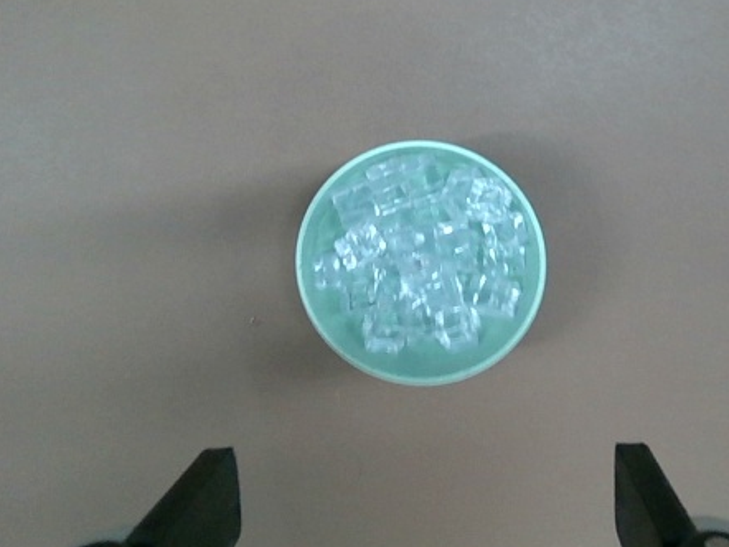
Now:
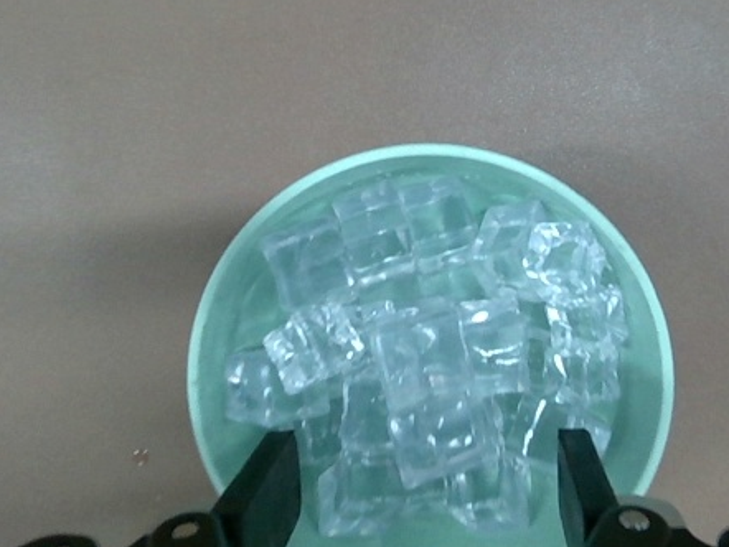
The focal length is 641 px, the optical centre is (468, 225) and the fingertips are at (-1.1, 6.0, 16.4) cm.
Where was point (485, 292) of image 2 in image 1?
[450, 217]
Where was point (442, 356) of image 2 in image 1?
[428, 250]
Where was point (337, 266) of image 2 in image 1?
[370, 204]
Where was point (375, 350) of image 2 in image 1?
[392, 248]
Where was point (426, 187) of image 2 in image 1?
[416, 160]
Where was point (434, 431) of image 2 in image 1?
[425, 292]
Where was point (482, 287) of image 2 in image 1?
[448, 214]
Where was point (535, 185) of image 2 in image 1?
[472, 159]
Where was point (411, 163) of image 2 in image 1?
[406, 150]
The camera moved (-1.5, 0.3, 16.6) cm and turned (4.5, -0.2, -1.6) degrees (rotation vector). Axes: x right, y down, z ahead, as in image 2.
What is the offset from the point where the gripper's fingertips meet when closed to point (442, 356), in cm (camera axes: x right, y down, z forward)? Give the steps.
Same point in image 1: (428, 250)
Lens distortion: small
With the camera's turn undone = (428, 250) rotated by (-4.5, 0.2, 1.6) degrees = (429, 300)
Shift in y = 300 - 356 = -56 px
Pixels from centre = 300 - 225 = 75 px
Depth = (focal length × move down - pixels from centre × move ahead) / shift = (641 × 0.3 - 75 × 16.6) / (-56) = (192.3 - 1245) / (-56) = -1052.7 / (-56) = 18.8 cm
Right of the camera = (x - centre x) × depth / focal length = (442 - 468) × 18.8 / 641 = -0.8 cm
Down from the camera = (y - centre y) × depth / focal length = (356 - 225) × 18.8 / 641 = 3.8 cm
Offset = (right, down, depth) - fingertips = (-0.8, 3.8, 18.8) - (-1.1, 6.0, 16.4) = (0.3, -2.2, 2.4) cm
Is that point where the fingertips would close? no
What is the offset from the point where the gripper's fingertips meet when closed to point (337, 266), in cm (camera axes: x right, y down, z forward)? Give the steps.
Same point in image 1: (370, 204)
Lens distortion: small
With the camera's turn undone = (370, 204) rotated by (-4.5, 0.2, 1.6) degrees = (372, 252)
Shift in x = 372 - 337 = 35 px
Pixels from centre = 372 - 468 = -96 px
Depth = (focal length × move right - pixels from centre × move ahead) / shift = (641 × (-1.5) - (-96) × 16.6) / 35 = (-961.5 - (-1593.6)) / 35 = 632.1 / 35 = 18.1 cm
Right of the camera = (x - centre x) × depth / focal length = (337 - 468) × 18.1 / 641 = -3.7 cm
Down from the camera = (y - centre y) × depth / focal length = (266 - 225) × 18.1 / 641 = 1.2 cm
Offset = (right, down, depth) - fingertips = (-3.7, 1.2, 18.1) - (-1.1, 6.0, 16.4) = (-2.6, -4.8, 1.7) cm
Is that point where the fingertips would close? no
